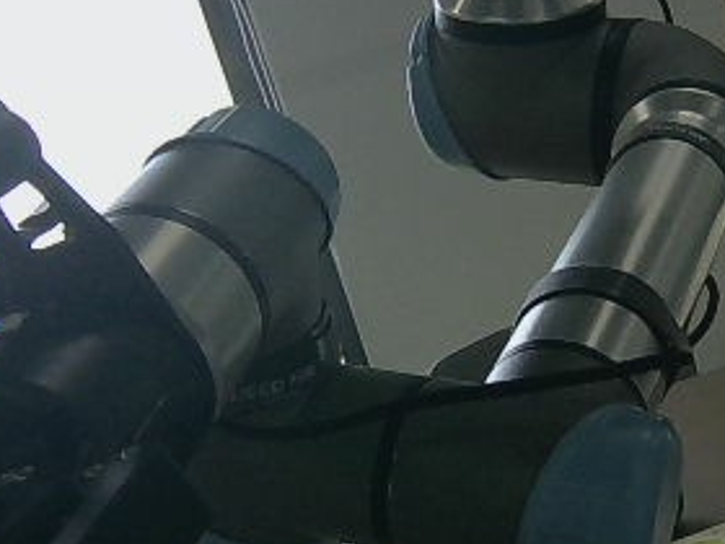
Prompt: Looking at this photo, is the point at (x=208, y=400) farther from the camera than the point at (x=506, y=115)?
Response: Nope.

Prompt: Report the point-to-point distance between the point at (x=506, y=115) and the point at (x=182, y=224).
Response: About 36.7 cm.

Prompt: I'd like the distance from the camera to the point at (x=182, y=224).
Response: About 42.8 cm.

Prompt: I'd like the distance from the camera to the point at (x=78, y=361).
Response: About 36.9 cm.

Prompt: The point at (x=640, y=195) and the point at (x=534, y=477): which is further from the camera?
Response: The point at (x=640, y=195).

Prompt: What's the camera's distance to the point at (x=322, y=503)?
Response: About 47.6 cm.

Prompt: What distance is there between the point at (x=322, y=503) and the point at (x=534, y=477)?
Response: About 8.6 cm.

